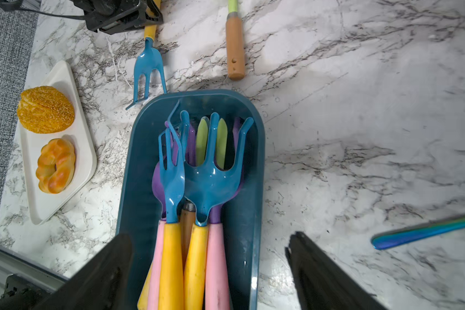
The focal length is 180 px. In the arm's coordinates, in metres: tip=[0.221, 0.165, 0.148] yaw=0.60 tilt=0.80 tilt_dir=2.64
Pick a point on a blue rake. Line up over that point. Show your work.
Blue rake: at (149, 62)
Going straight down, the gripper lands at: (260, 212)
Offset right in the picture ≈ -0.159 m
Offset up in the picture ≈ 0.208 m
Picture right, in the arm's axes = (cos(yaw), sin(yaw)) = (cos(0.60), sin(0.60)) = (0.825, 0.565)
Picture up, in the arm's axes = (-sin(yaw), cos(yaw)) = (-0.565, 0.825)
Move = offset right × picture right + offset up × picture up = -0.159 × (0.825, 0.565) + 0.208 × (-0.565, 0.825) = (-0.249, 0.082) m
Target = tip + move = (0.221, 0.165) + (-0.249, 0.082) = (-0.028, 0.247) m
Distance to move = √((-0.249)² + 0.082²) = 0.262 m
Lined up to begin with (within 0.02 m)? 0.262 ≥ 0.02, so no
